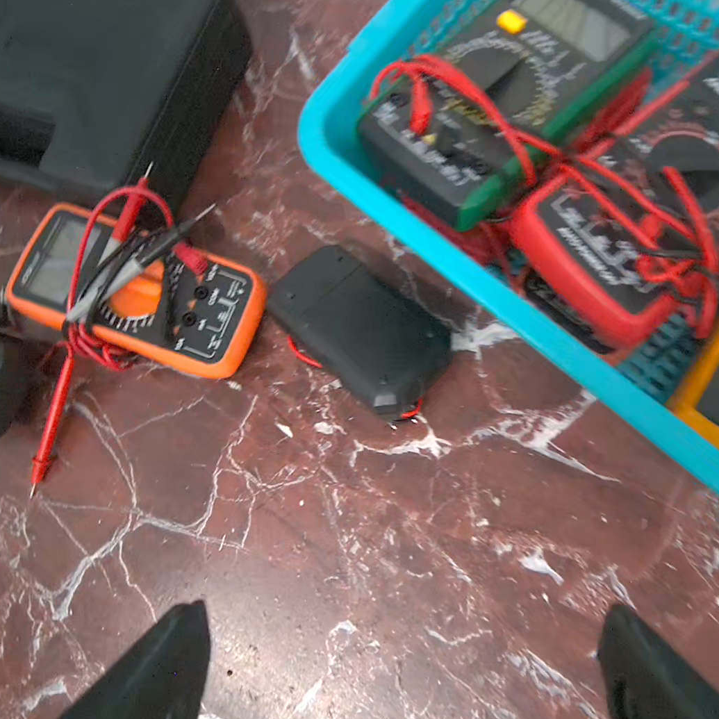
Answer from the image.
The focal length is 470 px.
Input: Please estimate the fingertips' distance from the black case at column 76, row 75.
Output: 41.7 centimetres
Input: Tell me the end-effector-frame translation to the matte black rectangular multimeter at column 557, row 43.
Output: right: 8.6 centimetres; up: 11.8 centimetres; forward: 23.7 centimetres
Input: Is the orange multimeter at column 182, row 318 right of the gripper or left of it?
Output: left
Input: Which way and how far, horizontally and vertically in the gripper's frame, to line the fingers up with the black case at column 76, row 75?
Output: left: 23.6 centimetres; up: 10.9 centimetres
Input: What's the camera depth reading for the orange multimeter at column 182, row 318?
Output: 31.5 centimetres
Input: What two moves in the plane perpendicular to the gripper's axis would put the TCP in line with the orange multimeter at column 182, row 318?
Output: left: 14.6 centimetres; down: 2.9 centimetres
